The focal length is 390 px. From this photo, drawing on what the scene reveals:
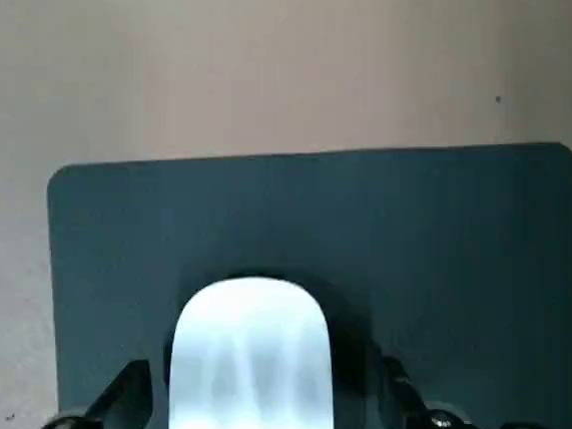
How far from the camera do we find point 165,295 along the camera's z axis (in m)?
0.16

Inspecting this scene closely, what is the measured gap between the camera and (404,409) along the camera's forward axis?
0.10m

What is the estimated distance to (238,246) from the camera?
15.4 cm

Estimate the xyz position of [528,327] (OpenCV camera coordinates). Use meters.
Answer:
(0.093, 0.043, 0.145)

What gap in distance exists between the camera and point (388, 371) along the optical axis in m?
0.12

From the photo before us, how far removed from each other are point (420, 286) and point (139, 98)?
0.13 m

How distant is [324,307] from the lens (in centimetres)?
15.1

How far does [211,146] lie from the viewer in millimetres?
156

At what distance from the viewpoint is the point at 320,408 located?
0.448 feet

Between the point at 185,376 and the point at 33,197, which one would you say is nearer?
the point at 185,376

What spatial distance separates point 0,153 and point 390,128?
0.16m

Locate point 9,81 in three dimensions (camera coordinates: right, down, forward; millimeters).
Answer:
(-115, -55, 162)

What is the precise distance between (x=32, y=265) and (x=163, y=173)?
0.07 m

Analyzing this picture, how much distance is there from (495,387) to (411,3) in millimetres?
152

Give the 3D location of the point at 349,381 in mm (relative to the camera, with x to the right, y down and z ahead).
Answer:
(25, 66, 150)

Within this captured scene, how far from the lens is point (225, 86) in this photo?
0.510 feet

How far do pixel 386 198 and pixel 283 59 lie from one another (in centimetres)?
6.8

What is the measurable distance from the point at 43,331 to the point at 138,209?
0.07 metres

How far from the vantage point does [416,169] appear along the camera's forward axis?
149 mm
